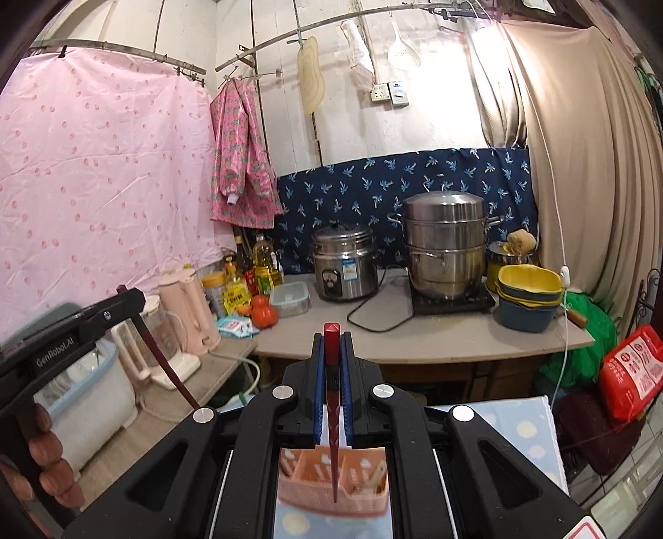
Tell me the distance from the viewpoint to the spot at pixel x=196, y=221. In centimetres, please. 100.8 centimetres.
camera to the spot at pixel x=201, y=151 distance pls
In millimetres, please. 967 millimetres.
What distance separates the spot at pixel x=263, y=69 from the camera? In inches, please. 40.4 inches.
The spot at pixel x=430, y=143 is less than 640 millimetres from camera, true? No.
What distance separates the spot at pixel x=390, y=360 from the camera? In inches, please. 24.8 inches.
